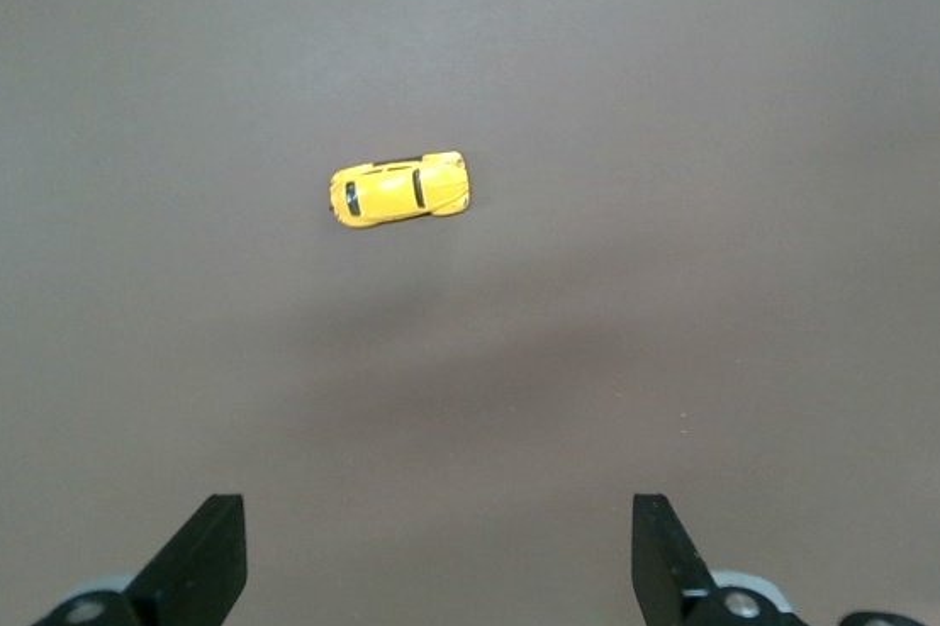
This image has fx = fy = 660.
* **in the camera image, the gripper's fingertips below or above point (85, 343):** below
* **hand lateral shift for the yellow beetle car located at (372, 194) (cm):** left 7.1
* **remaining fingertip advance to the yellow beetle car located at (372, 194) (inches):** 12.9
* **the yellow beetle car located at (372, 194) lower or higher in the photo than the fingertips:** higher
